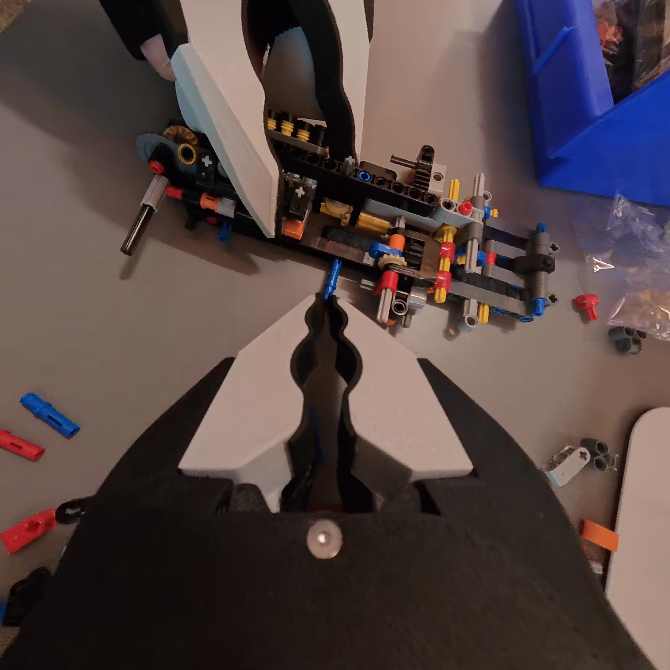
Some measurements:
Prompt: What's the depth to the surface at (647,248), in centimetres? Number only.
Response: 19.6

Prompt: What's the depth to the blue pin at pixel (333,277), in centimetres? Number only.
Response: 14.9

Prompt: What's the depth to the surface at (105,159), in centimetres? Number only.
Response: 14.9

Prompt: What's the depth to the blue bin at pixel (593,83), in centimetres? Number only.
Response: 14.8

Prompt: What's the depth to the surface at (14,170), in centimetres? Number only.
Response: 13.9

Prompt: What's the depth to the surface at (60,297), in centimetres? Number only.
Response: 13.2

